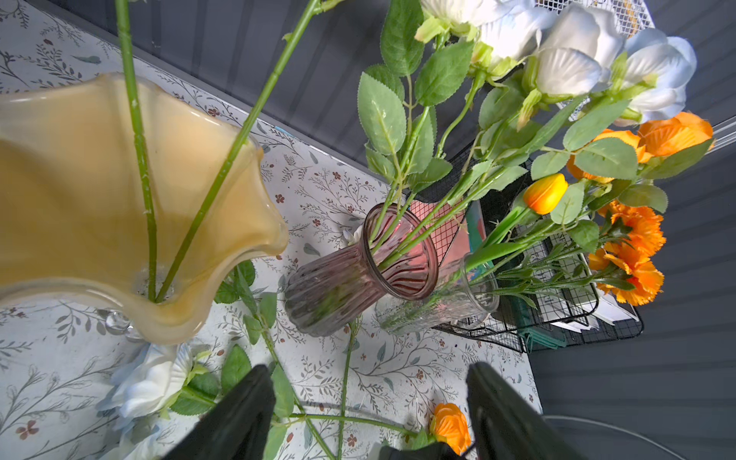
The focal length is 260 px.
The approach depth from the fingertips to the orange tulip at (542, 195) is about twenty-one centimetres.
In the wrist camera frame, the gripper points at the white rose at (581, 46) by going up.
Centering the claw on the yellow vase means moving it seventeen centimetres left and two centimetres up.
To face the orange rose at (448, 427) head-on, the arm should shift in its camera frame down.
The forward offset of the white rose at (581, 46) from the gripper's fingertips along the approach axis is seventeen centimetres.
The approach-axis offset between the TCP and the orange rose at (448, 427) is sixteen centimetres.
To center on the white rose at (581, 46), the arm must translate right.
